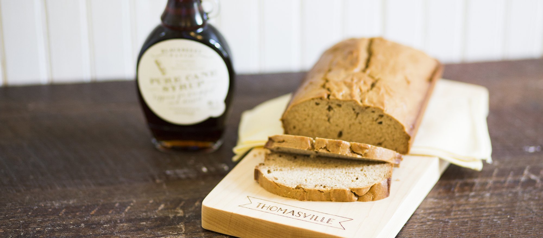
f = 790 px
- What's the depth of the loaf of bread seen at [365, 94] in this frame?
(A) 67 cm
(B) 107 cm
- (A) 67 cm
- How far is it from point [264, 42] over to the loaf of bread seen at [365, 94]?
(A) 33 cm
(B) 22 cm
- (A) 33 cm
- Next: point [444, 90] or the bottle label, which is closer to the camera?
(A) point [444, 90]
(B) the bottle label
- (B) the bottle label
